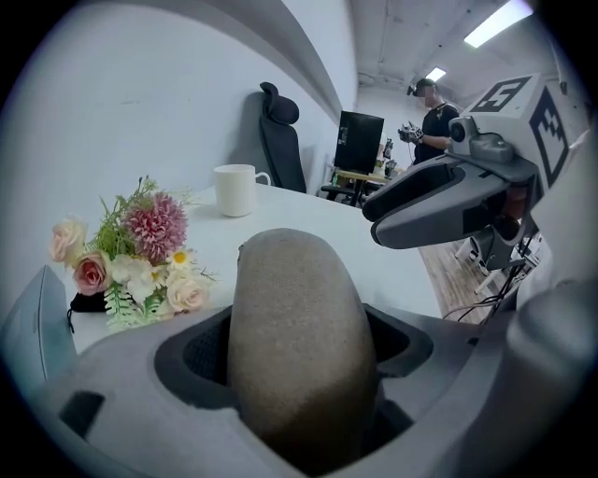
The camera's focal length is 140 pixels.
The difference in camera distance, the spot at x=342, y=130 minus the spot at x=243, y=312, is 89 centimetres.
The distance between the lens and the spot at x=358, y=280 is 18 centimetres.
From the lens, the spot at x=423, y=226 is about 7 centimetres away.
Subtracting the depth of the spot at x=379, y=313 from that of the spot at x=279, y=179 gives 48 centimetres.
The distance from the camera to the spot at x=216, y=137 is 40 centimetres.
